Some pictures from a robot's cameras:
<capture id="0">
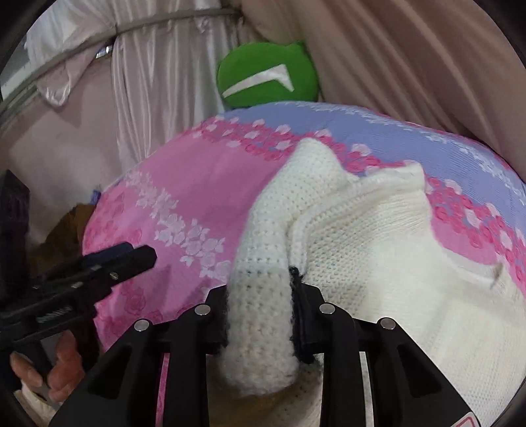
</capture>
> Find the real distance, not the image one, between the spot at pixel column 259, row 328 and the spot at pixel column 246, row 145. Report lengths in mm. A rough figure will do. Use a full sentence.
The real-world distance between the spot at pixel column 259, row 328 and the spot at pixel column 246, row 145 is approximately 407 mm.
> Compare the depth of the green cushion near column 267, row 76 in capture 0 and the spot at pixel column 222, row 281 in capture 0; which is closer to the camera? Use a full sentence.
Comparing how far the green cushion near column 267, row 76 in capture 0 and the spot at pixel column 222, row 281 in capture 0 are from the camera, the nearer is the spot at pixel column 222, row 281 in capture 0.
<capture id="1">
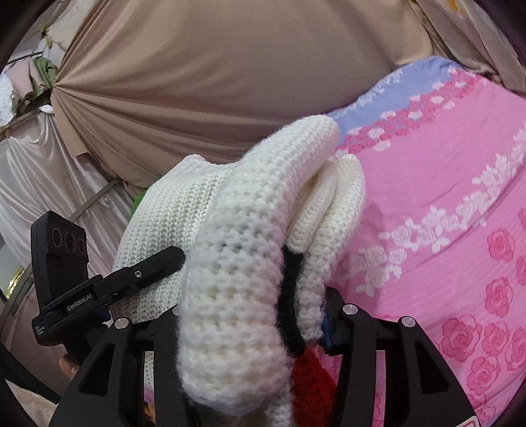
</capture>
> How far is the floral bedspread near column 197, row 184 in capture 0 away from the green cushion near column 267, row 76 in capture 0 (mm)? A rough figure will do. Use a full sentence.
As the crow flies, the floral bedspread near column 197, row 184 in capture 0 to the green cushion near column 267, row 76 in capture 0 is 454 mm.
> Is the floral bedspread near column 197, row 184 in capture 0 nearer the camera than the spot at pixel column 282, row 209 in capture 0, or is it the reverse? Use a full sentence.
Comparing how far the floral bedspread near column 197, row 184 in capture 0 and the spot at pixel column 282, row 209 in capture 0 are from the camera, the nearer is the spot at pixel column 282, row 209 in capture 0.
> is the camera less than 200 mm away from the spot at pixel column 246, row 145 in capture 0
No
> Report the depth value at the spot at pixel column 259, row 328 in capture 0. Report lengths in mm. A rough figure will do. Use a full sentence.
Measured from the camera, the spot at pixel column 259, row 328 in capture 0 is 73 mm away.
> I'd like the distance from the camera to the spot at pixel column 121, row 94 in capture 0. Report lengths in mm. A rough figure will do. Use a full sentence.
Relative to the camera, the spot at pixel column 121, row 94 in capture 0 sits at a depth of 378 mm.
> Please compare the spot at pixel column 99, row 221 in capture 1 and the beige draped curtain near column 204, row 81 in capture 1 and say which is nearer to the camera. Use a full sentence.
Comparing the spot at pixel column 99, row 221 in capture 1 and the beige draped curtain near column 204, row 81 in capture 1, the smaller distance from the camera belongs to the beige draped curtain near column 204, row 81 in capture 1.
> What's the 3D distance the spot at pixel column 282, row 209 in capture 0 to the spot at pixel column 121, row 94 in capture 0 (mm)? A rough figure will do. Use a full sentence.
Taking depth into account, the spot at pixel column 282, row 209 in capture 0 and the spot at pixel column 121, row 94 in capture 0 are 593 mm apart.
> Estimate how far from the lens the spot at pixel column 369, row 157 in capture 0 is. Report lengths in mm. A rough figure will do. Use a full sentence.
The camera is separated from the spot at pixel column 369, row 157 in capture 0 by 320 mm.
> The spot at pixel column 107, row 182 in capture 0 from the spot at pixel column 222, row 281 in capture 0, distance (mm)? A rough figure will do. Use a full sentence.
A straight line from the spot at pixel column 107, row 182 in capture 0 to the spot at pixel column 222, row 281 in capture 0 would be 525 mm long.
